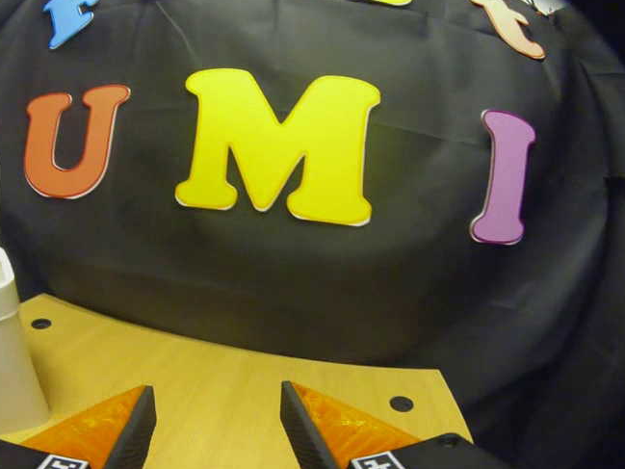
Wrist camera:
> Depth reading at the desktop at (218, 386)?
48.8 centimeters.
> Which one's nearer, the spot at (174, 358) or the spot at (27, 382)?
The spot at (27, 382).
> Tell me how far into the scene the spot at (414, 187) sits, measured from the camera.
50.5 centimeters.
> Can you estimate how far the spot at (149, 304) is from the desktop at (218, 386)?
25.5 centimeters.
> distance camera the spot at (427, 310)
58.3 centimeters.
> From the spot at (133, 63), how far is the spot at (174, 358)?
71.3 centimeters.
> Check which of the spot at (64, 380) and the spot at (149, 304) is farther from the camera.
The spot at (149, 304).
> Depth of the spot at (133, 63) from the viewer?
45.8 centimeters.
